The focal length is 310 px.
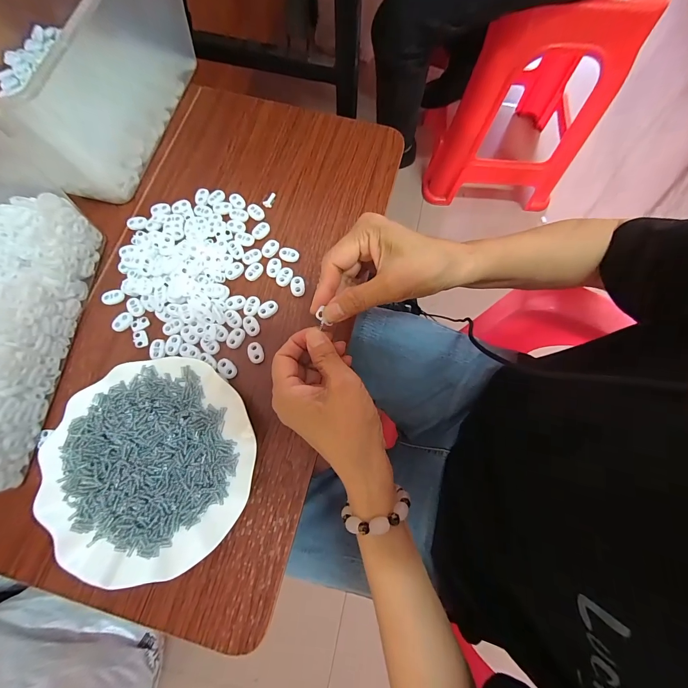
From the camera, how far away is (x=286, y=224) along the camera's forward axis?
1.215 ft

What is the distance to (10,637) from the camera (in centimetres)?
51.3

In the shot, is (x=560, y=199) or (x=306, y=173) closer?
(x=306, y=173)

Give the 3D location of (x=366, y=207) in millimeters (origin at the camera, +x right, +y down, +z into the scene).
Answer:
(27, -165, 381)

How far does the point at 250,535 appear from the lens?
29.0 centimetres

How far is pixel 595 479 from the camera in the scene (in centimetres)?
39.7

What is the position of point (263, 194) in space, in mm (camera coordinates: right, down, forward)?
(-97, -181, 380)

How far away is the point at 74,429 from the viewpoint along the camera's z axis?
28.6 cm

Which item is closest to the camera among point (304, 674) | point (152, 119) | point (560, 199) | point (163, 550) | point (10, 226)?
point (163, 550)

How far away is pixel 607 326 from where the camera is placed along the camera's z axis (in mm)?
369

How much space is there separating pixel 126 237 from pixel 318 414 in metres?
0.323

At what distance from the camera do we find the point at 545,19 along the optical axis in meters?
0.591

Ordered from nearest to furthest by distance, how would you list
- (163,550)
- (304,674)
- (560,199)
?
(163,550), (304,674), (560,199)

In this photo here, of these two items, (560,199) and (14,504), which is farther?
(560,199)

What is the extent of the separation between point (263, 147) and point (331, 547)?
511 millimetres

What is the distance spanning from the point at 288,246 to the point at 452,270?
195mm

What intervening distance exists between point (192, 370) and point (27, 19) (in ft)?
1.873

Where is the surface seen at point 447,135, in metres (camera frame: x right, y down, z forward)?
(0.283, -0.573, 0.864)

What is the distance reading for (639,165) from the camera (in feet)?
5.546

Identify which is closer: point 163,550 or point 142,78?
point 163,550

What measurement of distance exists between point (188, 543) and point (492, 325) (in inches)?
17.37

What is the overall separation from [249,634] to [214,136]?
0.541m

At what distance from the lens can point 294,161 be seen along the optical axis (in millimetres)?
395
